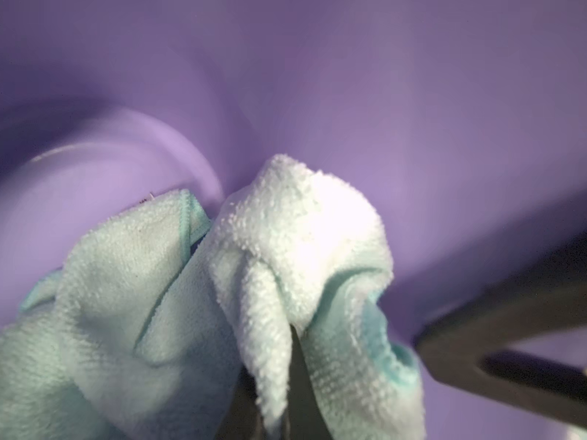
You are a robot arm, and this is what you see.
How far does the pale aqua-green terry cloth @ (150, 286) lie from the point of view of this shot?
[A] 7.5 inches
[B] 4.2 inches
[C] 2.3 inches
B
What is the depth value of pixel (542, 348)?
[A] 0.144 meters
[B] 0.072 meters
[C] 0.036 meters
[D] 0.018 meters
B
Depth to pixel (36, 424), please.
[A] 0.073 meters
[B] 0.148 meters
A
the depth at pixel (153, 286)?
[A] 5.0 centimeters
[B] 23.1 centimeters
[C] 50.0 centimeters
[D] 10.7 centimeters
D
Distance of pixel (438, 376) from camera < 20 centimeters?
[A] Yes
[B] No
A
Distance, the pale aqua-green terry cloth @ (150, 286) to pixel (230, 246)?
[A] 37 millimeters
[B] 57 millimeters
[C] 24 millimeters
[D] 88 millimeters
B
